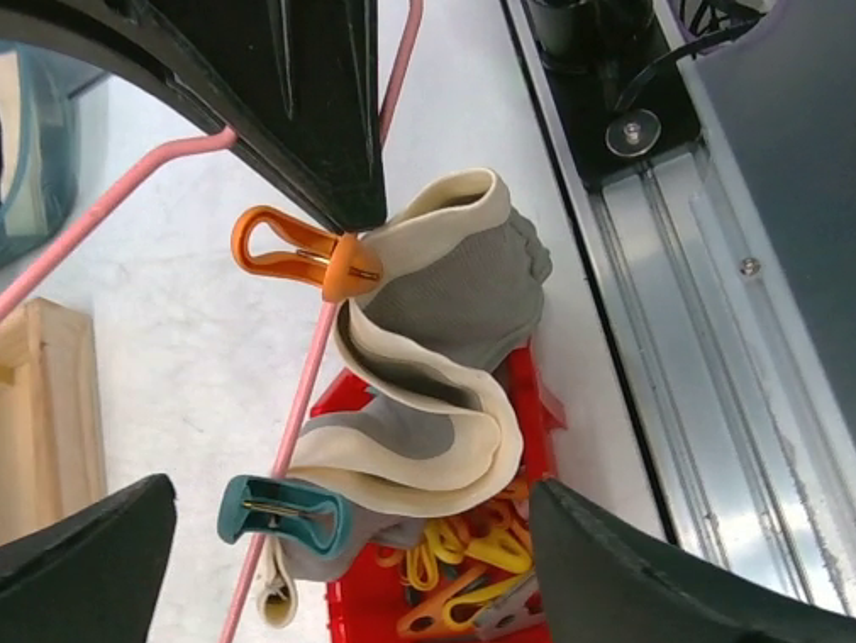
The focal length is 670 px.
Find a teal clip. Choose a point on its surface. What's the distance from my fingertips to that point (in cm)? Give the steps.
Where the fingertips would meet: at (353, 491), depth ≈ 14.9 cm
Teal clip: at (295, 509), depth ≈ 18.4 cm
Ahead = object depth - fingertip depth = 18.4 - 14.9 = 3.5 cm
Right of the fingertips ≈ -1.7 cm
Down from the fingertips ≈ 0.9 cm
Straight-line distance = √(ahead² + right² + down²) = √(3.5² + (-1.7)² + 0.9²) = 4.0 cm
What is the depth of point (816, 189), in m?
0.342
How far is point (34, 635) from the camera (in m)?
0.089
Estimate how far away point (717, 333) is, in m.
0.350
